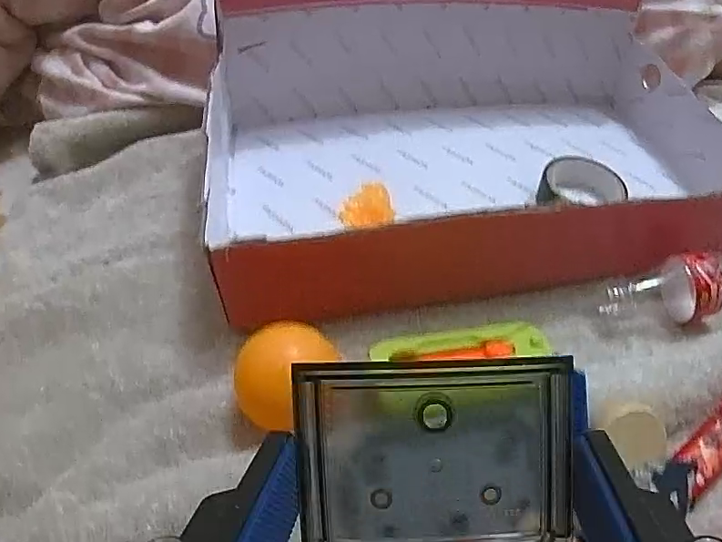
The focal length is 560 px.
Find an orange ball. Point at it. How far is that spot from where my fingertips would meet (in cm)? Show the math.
Where the fingertips would meet: pixel (433, 441), depth ≈ 13.1 cm
Orange ball: pixel (263, 365), depth ≈ 17.6 cm
Forward = object depth − fingertip depth = 17.6 − 13.1 = 4.5 cm
Right of the fingertips ≈ -5.6 cm
Down from the fingertips ≈ -1.2 cm
Total distance = √(forward² + right² + down²) = √(4.5² + (-5.6)² + (-1.2)²) = 7.3 cm
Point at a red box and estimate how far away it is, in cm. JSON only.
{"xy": [445, 94], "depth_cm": 35.0}
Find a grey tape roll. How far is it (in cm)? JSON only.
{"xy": [571, 179], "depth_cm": 29.7}
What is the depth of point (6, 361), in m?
0.20
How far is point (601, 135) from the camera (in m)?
0.35
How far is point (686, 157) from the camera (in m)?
0.32
